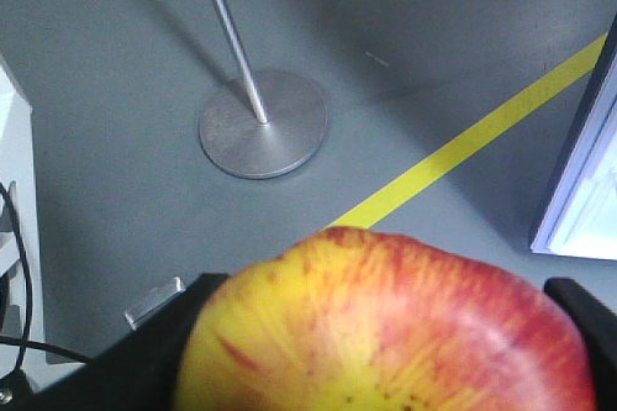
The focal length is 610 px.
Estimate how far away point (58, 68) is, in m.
1.463
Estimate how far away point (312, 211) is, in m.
1.238
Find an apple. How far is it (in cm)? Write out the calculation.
Position in the image: (362, 357)
Edges: (183, 355), (586, 355)
Apparent span = 586 - 183 = 403 px
Real span: about 6.1 cm
Depth = focal length * real span / apparent span = 610 * 6.1 / 403 = 9.2 cm
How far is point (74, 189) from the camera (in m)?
1.288
